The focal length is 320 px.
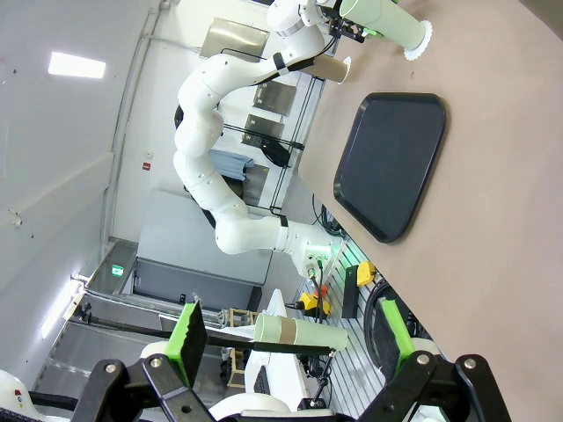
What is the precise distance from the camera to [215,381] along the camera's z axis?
3.35 m

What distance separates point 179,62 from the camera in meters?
3.76

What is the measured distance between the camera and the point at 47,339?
2.67m

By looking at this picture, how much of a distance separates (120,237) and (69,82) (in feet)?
9.08

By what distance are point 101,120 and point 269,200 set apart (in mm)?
2547

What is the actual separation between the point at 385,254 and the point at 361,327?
0.35 m

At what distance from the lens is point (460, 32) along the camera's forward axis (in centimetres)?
40.7

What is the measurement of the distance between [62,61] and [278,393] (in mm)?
3032

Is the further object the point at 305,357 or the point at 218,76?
the point at 305,357

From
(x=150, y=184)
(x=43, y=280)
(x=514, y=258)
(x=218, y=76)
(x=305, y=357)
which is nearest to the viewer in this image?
(x=514, y=258)

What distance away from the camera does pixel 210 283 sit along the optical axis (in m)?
4.83

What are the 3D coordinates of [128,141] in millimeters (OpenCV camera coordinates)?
(-2202, -1106, 4049)

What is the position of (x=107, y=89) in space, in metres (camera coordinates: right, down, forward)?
(-2.120, -1.570, 3.186)

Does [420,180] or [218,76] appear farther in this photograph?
[218,76]

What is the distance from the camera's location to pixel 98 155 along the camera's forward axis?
348.1 centimetres

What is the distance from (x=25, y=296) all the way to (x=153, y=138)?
8.840 ft

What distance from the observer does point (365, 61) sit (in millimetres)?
771

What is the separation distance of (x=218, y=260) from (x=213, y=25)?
3366 mm

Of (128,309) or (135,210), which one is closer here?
(128,309)

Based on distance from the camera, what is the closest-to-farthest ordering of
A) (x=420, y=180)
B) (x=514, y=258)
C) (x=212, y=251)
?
(x=514, y=258), (x=420, y=180), (x=212, y=251)

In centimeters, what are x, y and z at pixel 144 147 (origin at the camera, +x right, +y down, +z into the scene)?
(-196.4, -102.4, 410.3)

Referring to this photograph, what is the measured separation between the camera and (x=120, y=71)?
3.35m

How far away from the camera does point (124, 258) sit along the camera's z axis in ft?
14.98
